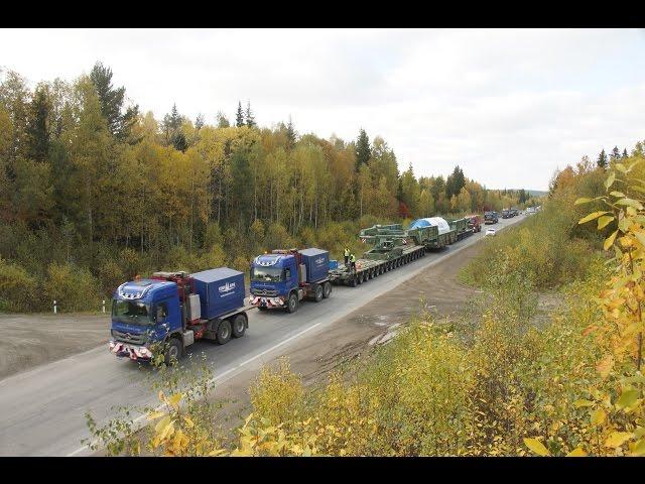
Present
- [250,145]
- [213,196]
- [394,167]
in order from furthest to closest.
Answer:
1. [394,167]
2. [250,145]
3. [213,196]

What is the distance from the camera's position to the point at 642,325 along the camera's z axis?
6.93 ft

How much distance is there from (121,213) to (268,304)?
50.3 ft

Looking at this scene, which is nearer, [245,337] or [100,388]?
[100,388]

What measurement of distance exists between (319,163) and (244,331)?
37398 mm

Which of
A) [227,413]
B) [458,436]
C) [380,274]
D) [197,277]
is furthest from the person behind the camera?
[380,274]

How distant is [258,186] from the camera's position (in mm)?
45438

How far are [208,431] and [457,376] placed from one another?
13.8 feet

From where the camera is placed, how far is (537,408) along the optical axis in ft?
24.0

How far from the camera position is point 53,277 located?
73.3 ft

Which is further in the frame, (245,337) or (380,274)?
(380,274)

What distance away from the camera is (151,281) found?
15.8 meters

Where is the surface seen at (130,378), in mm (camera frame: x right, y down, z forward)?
(-6259, 4452, 14375)

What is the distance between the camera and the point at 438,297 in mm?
26750

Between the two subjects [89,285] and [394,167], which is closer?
[89,285]

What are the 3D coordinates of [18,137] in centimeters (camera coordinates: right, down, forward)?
(-1924, -660, 2792)

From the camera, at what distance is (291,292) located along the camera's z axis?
22719 millimetres

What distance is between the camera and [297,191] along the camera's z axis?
52.3 meters

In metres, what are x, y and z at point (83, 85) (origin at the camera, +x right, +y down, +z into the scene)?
(-15.44, -10.11, 28.44)

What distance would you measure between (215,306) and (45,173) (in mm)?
15946

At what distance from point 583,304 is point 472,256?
32.4m

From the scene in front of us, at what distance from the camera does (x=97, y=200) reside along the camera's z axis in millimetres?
29344

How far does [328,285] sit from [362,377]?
15339 millimetres
